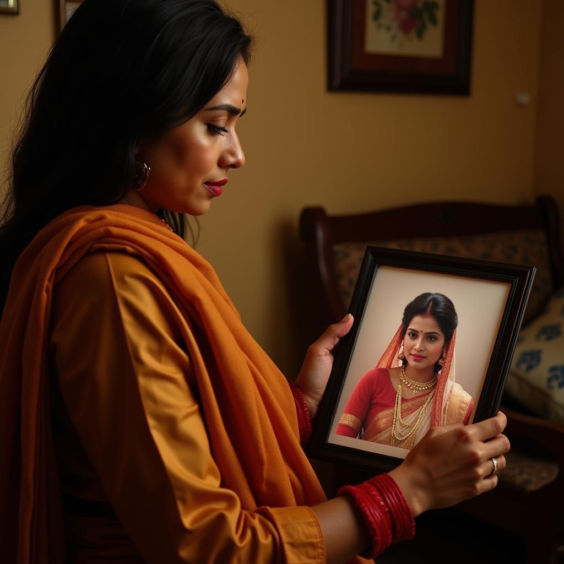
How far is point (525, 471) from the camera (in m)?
2.213
